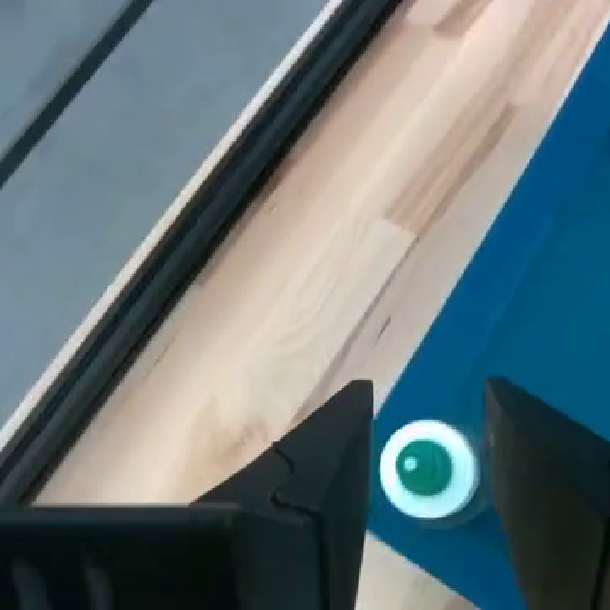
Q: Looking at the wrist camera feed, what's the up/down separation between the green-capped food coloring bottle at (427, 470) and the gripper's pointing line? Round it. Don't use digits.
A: four centimetres down
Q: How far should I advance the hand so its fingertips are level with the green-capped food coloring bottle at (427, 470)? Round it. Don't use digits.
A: three centimetres
